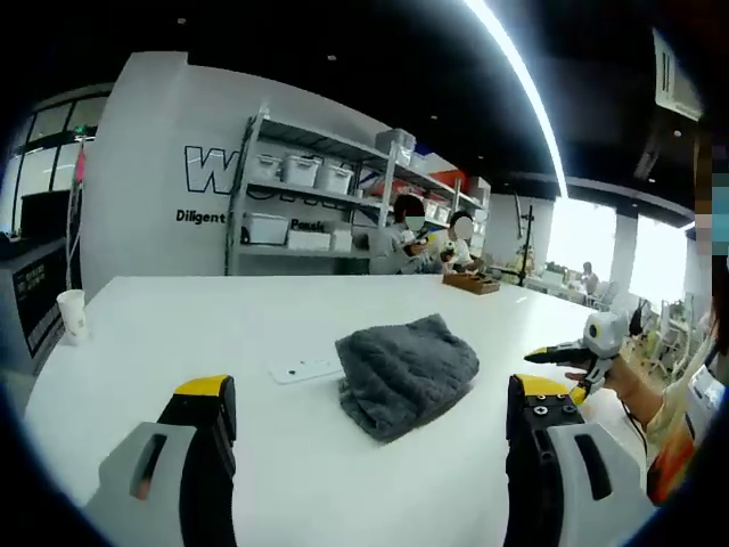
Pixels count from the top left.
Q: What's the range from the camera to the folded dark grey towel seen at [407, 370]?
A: approximately 29cm
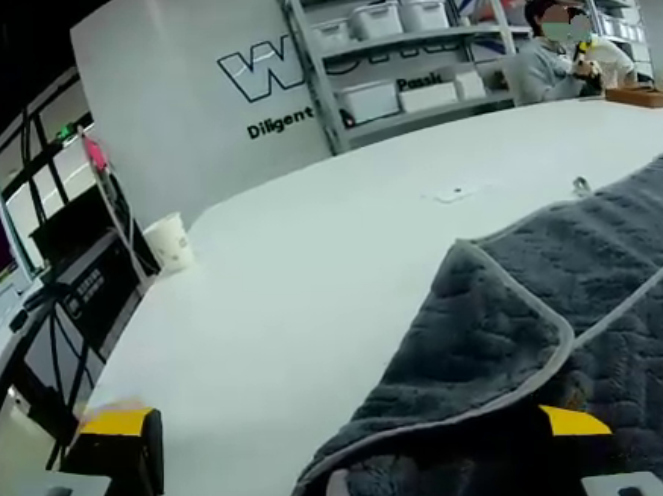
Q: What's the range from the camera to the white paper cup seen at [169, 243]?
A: approximately 47cm
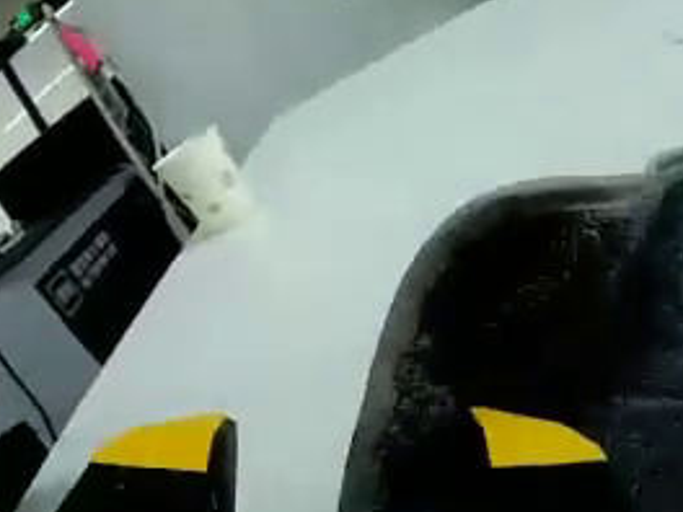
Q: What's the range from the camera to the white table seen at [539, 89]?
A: approximately 35cm
